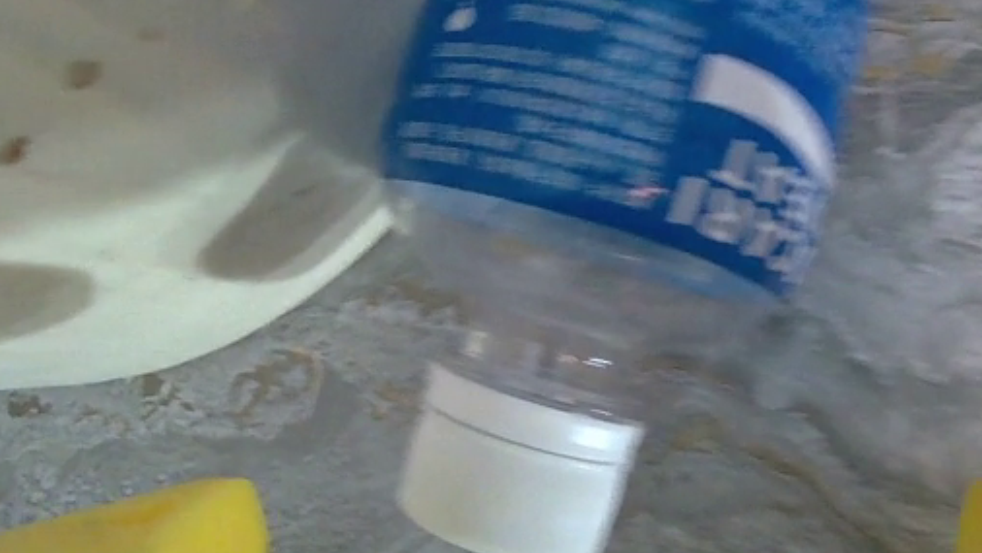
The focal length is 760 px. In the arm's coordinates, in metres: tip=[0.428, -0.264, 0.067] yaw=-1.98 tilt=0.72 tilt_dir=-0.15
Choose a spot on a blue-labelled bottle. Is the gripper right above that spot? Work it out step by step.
Blue-labelled bottle: pixel (627, 121)
Spot straight below the gripper: (620, 517)
Error right in the picture ≈ 0.007 m
Error up in the picture ≈ 0.044 m
Picture right, in the arm's axes = (cos(yaw), sin(yaw)) = (cos(-1.98), sin(-1.98)) = (-0.398, -0.917)
Picture up, in the arm's axes = (-sin(yaw), cos(yaw)) = (0.917, -0.398)
Move = error right * picture right + error up * picture up = 0.007 * (-0.398, -0.917) + 0.044 * (0.917, -0.398) = (0.038, -0.024) m
New position = tip + move = (0.428, -0.264) + (0.038, -0.024) = (0.466, -0.288) m
Distance to move = sqrt(0.038^2 + (-0.024)^2) = 0.045 m
Lined up (within 0.02 m)? 0.045 >= 0.02, so no
